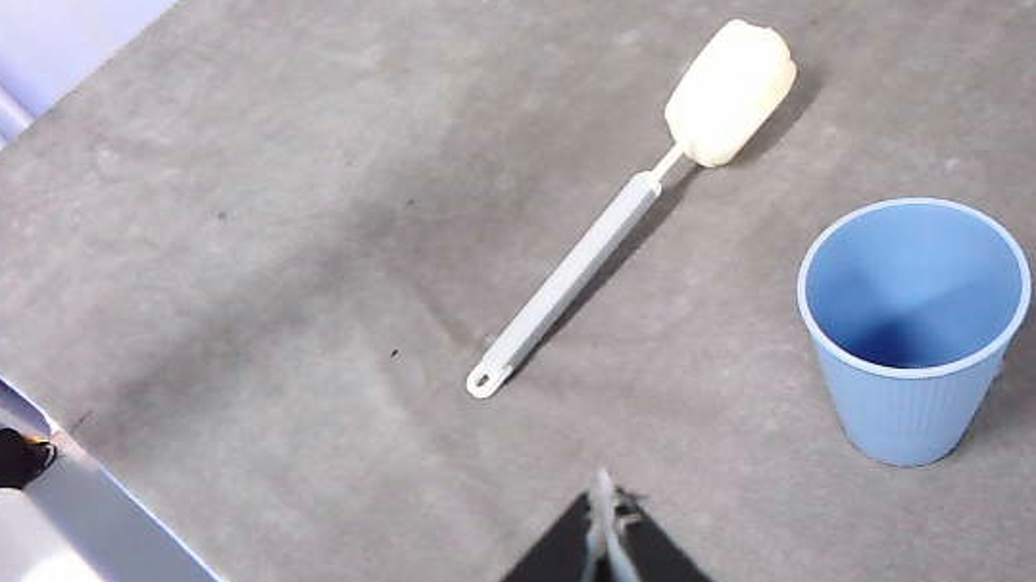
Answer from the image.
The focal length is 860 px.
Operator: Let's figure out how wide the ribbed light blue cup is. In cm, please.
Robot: Probably around 8.2 centimetres.
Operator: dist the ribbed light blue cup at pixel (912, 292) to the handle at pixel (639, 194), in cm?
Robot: Somewhere around 18.0 centimetres.
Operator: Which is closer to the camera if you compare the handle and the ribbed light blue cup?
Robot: The ribbed light blue cup.
